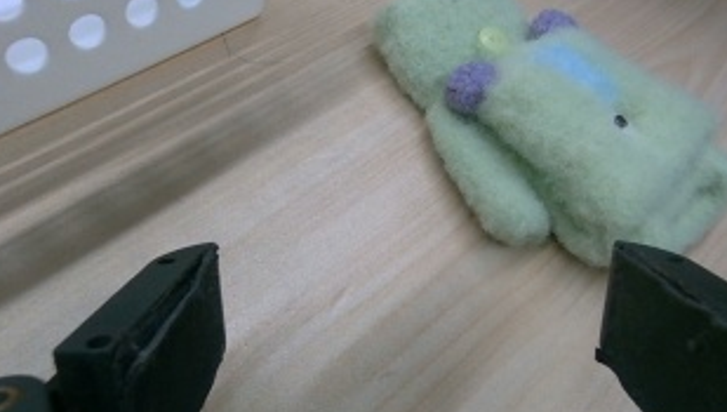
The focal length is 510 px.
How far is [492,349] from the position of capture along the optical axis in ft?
0.416

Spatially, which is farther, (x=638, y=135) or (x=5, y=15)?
(x=638, y=135)

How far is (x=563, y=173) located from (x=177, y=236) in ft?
0.326

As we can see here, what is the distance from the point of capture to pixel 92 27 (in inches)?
5.00

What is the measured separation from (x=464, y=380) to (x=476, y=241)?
0.130 feet

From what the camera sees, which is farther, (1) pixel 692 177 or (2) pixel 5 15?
(1) pixel 692 177

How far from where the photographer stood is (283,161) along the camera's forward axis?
0.145 metres

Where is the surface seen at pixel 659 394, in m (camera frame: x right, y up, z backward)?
(0.046, -0.029, -0.076)

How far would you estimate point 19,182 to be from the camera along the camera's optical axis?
5.00 inches

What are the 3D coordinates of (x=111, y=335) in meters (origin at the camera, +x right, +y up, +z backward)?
(-0.030, -0.016, -0.061)

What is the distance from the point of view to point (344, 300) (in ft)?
0.415

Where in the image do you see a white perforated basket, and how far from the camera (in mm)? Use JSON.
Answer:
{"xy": [52, 31], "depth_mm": 120}

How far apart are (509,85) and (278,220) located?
0.241ft

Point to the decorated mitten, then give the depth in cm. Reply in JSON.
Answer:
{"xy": [568, 128], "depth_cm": 13.4}

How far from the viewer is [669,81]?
0.653 ft

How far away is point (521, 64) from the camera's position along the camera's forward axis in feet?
0.485

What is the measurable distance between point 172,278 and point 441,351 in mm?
72

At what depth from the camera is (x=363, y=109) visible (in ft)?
0.530
